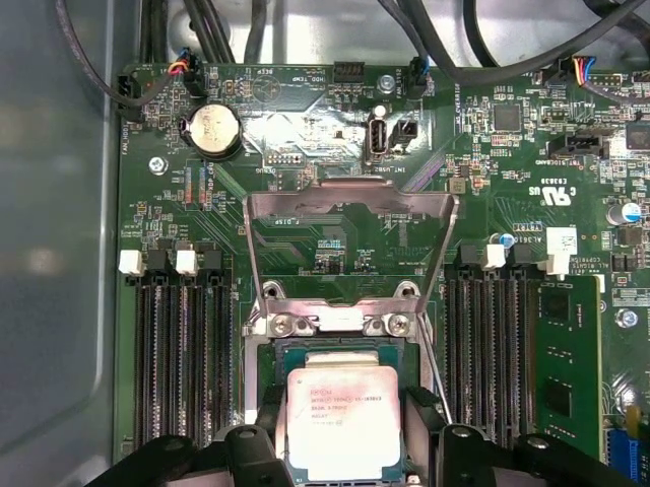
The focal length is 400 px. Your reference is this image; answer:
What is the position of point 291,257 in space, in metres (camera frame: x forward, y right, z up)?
(0.165, -0.012, -0.004)

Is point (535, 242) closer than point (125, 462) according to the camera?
No

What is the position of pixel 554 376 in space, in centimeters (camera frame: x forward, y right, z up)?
(14.9, 8.7, -4.8)

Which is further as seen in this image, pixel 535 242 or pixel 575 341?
pixel 535 242

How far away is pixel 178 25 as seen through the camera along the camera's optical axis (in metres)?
0.184

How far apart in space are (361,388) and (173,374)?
0.074 metres

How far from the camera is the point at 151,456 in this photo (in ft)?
0.319

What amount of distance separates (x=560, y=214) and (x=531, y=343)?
5.6 centimetres

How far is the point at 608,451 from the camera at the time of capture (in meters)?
0.163

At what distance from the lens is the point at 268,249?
16.5 cm

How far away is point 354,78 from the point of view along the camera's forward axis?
16.9 centimetres

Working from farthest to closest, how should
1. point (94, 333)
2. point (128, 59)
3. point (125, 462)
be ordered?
point (128, 59) > point (94, 333) > point (125, 462)

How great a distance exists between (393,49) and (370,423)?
163 mm

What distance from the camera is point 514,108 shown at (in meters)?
0.171

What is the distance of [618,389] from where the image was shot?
0.545ft

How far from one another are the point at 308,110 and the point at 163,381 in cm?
12.5

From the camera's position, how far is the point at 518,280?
0.160 metres

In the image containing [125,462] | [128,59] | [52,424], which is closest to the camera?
[125,462]

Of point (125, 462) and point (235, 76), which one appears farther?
point (235, 76)

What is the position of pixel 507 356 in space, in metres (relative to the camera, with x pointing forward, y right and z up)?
(0.162, 0.075, -0.044)

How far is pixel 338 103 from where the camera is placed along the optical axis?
0.556ft

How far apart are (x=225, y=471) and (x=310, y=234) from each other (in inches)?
3.63

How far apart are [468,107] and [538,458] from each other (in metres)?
0.134
